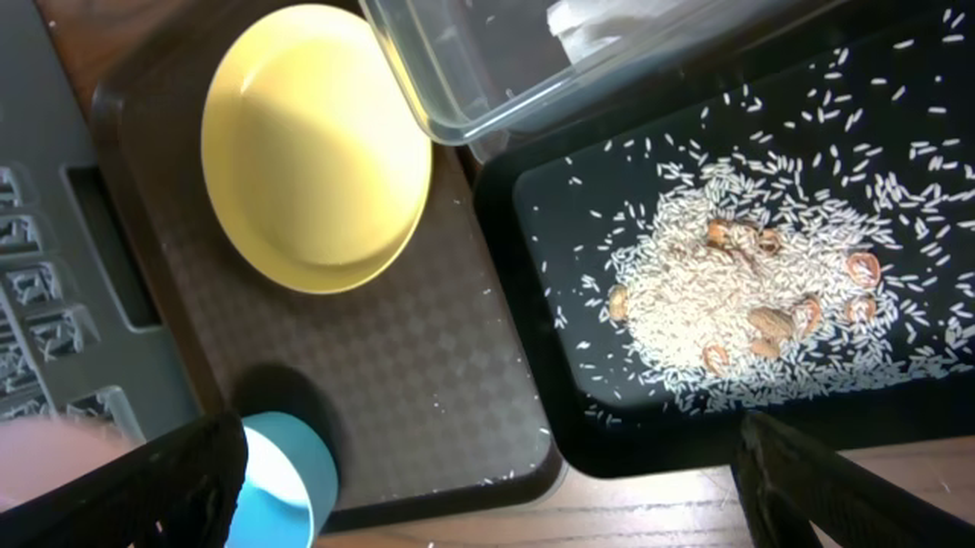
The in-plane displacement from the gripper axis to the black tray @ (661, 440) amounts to 10 cm right and 14 cm down.
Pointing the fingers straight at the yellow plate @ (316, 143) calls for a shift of 12 cm left and 1 cm up.
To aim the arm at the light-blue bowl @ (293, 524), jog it 15 cm left and 27 cm down.
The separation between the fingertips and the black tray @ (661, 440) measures 23 cm.
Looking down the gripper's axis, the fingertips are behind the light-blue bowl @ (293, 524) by 20 cm.
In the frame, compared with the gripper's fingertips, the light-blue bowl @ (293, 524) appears lower.
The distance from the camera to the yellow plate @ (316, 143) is 34 cm.
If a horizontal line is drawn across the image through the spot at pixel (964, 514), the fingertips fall above it.
